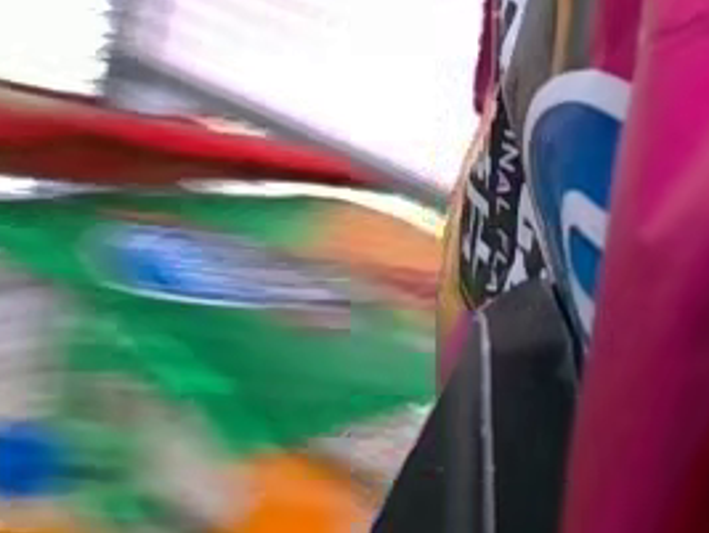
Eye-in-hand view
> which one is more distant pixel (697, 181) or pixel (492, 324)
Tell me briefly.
Pixel (492, 324) sits farther back.
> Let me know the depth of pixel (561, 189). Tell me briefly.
Maybe 7.9 cm.
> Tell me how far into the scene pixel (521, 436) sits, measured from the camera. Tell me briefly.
Around 7.0 cm.
